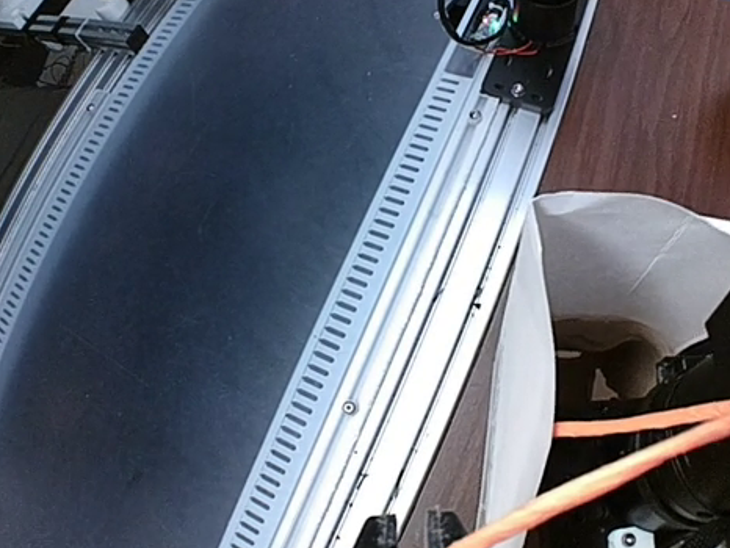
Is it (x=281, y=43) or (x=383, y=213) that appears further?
(x=281, y=43)

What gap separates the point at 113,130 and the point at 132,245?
15.5cm

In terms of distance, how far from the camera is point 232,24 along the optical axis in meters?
0.559

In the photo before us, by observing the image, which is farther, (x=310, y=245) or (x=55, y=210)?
(x=55, y=210)

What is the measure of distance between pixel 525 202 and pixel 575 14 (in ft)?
0.628

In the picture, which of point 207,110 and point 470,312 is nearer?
point 470,312

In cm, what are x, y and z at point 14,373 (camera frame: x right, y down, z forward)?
(-38.0, 11.0, 48.5)

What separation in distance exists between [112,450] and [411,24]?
1.666ft

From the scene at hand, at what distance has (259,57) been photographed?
533 mm

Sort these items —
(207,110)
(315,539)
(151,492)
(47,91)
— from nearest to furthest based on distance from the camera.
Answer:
1. (315,539)
2. (151,492)
3. (207,110)
4. (47,91)

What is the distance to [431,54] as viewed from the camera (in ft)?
1.601

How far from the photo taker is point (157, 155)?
521 mm

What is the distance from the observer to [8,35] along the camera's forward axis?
674mm

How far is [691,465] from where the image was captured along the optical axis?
13.1cm

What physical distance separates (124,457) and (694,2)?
2.431 ft

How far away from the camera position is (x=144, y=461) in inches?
16.82

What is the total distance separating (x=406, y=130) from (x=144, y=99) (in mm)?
311

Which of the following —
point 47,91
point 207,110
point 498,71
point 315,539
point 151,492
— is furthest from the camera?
point 47,91

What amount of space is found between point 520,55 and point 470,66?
5.0cm

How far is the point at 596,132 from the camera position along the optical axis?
1.412 feet

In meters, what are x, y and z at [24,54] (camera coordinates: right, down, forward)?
(-0.558, -0.344, 0.689)

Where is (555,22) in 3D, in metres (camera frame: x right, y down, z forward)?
(0.170, -0.227, 0.422)

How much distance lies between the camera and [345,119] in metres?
0.484
